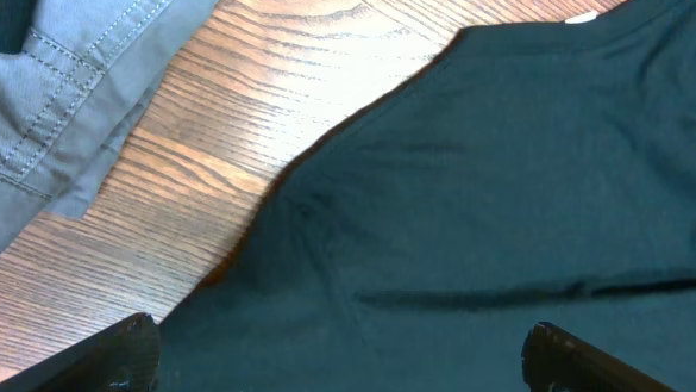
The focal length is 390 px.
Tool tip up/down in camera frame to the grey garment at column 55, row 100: up
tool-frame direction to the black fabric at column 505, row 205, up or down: down
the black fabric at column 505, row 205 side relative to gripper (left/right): right
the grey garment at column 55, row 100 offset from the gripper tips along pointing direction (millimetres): 89
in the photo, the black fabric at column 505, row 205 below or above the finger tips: above
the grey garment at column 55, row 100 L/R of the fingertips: left
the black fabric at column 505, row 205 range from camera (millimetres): 282
